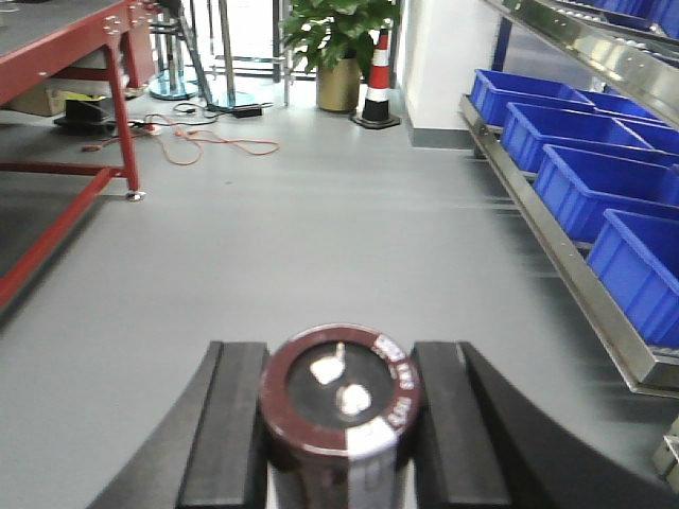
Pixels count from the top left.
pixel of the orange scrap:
not in view
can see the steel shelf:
yes
